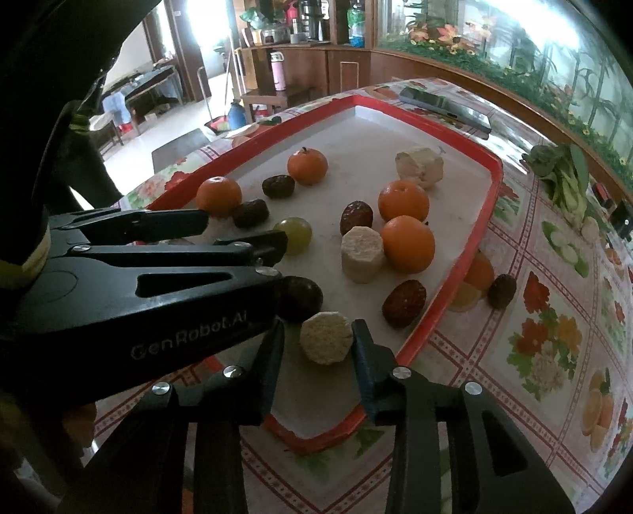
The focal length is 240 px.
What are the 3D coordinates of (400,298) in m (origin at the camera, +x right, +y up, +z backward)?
(0.046, -0.019, -0.125)

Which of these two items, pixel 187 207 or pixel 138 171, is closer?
pixel 187 207

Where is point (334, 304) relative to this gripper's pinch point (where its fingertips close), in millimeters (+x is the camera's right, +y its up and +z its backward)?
(11, 13, -10)

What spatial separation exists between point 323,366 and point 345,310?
1.36 inches

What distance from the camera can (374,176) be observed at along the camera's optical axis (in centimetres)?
20.1

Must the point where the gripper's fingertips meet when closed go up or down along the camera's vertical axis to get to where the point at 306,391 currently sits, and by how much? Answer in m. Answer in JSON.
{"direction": "down", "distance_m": 0.030}

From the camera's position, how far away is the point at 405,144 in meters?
0.23

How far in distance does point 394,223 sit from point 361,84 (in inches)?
55.47

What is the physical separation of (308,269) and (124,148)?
3393 mm

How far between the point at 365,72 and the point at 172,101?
10.752 ft

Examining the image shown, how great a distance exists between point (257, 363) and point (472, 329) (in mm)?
129

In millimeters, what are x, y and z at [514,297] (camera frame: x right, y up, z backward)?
(148, -25, -134)

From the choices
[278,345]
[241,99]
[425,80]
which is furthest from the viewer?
[241,99]

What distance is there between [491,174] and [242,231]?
0.25 metres

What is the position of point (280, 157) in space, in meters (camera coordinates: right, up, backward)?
(-0.034, 0.104, -0.222)

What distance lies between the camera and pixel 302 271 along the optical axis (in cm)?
15.2

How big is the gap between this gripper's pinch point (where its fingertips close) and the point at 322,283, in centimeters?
3.0

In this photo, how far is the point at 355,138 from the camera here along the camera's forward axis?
0.780ft

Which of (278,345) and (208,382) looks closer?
(208,382)

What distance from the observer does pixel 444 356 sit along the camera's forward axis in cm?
12.0

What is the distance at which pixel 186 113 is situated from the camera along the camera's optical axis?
2.37 metres

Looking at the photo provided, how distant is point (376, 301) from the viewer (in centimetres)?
13.9

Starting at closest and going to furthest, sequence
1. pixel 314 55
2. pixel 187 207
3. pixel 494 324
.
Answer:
1. pixel 494 324
2. pixel 187 207
3. pixel 314 55

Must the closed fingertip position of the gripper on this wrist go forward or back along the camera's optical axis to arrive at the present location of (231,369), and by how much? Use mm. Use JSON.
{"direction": "back", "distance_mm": 52}

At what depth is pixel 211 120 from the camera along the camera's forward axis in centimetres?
184.1

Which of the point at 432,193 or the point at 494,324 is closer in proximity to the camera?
the point at 494,324

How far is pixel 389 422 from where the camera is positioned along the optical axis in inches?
2.45
